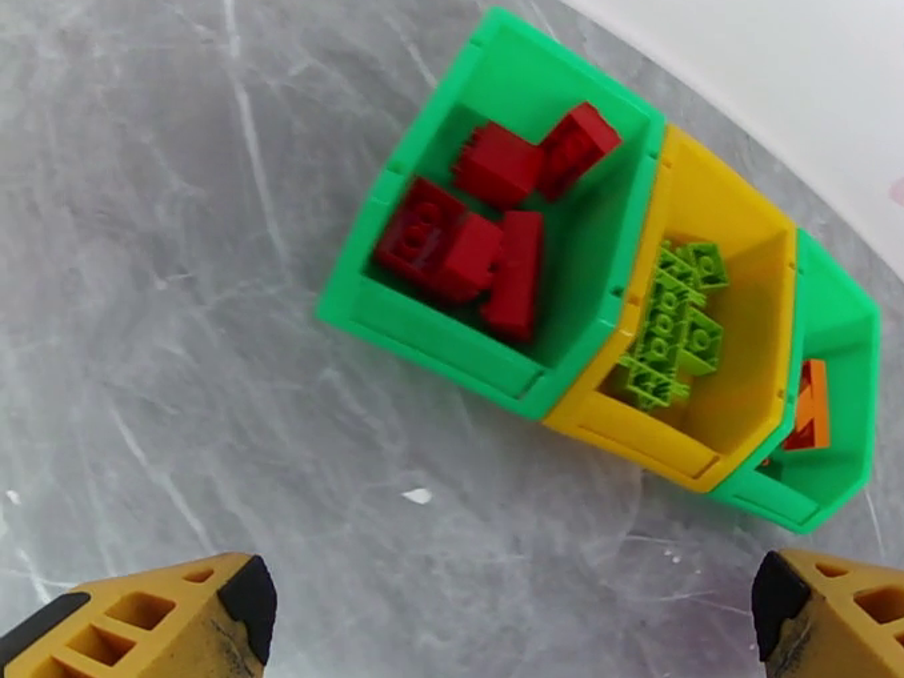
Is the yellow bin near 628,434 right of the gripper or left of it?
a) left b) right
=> b)
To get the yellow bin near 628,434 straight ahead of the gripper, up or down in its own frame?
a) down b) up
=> a)
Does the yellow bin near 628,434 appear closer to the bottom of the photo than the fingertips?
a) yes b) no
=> b)
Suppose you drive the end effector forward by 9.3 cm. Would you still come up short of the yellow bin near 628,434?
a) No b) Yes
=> b)
